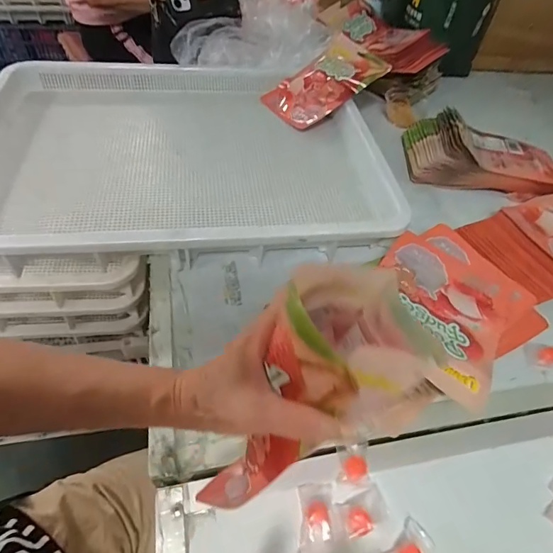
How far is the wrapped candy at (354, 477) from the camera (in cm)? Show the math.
Endpoints: (342, 445), (342, 503)
Actual span ≈ 5.6 cm
Apparent span = 503 − 445 = 58 px
Focal length ≈ 400 px
Depth = focal length × actual span / apparent span = 400 × 5.6 / 58 = 38.6 cm
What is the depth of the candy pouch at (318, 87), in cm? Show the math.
Endpoints: (281, 119), (366, 49)
Actual span ≈ 21.1 cm
Apparent span = √((366 − 281)² + (119 − 49)²) = 110 px
Depth = focal length × actual span / apparent span = 400 × 21.1 / 110 = 76.7 cm
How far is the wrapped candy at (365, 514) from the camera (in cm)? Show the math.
Endpoints: (341, 520), (384, 501)
Actual span ≈ 4.3 cm
Apparent span = √((384 − 341)² + (520 − 501)²) = 47 px
Depth = focal length × actual span / apparent span = 400 × 4.3 / 47 = 36.6 cm
